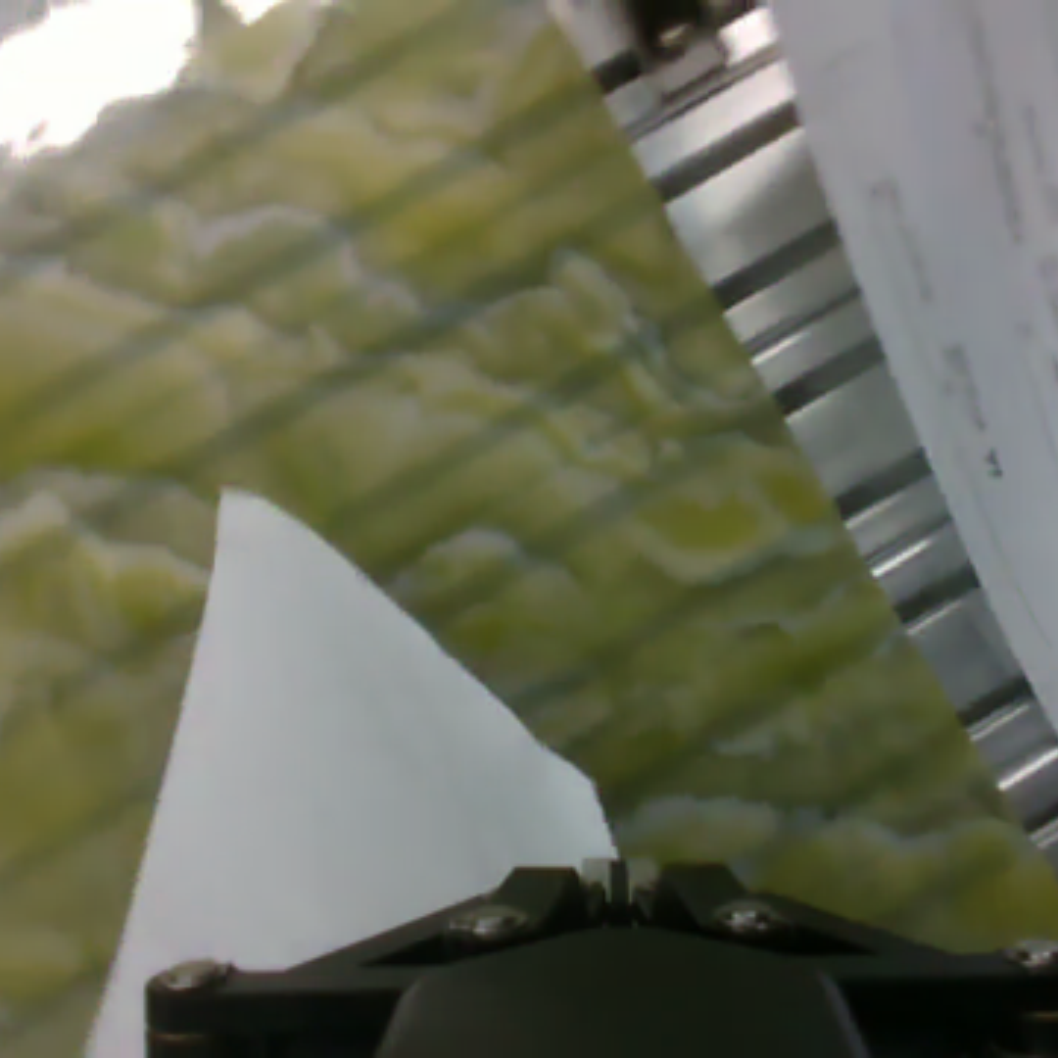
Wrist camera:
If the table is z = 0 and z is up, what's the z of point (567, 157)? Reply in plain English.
It's 0.0 inches up.
